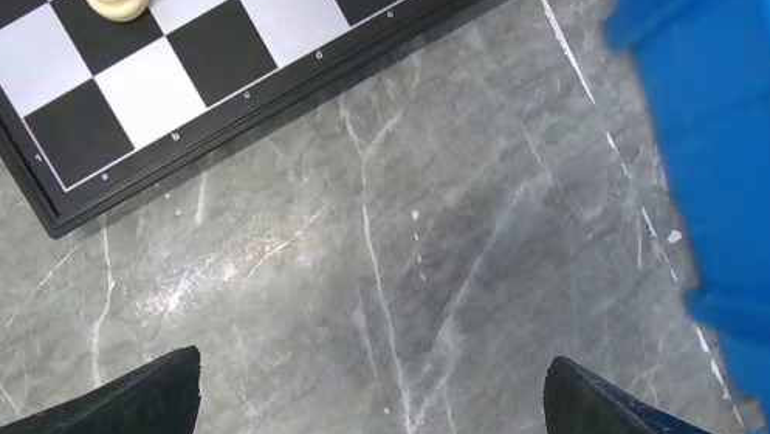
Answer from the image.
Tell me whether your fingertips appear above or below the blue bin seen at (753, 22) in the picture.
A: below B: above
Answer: A: below
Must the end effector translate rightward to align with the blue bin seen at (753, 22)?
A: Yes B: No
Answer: A: Yes
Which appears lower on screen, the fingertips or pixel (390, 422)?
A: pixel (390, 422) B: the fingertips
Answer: A: pixel (390, 422)
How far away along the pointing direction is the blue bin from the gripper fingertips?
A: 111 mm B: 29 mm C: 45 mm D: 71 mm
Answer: A: 111 mm
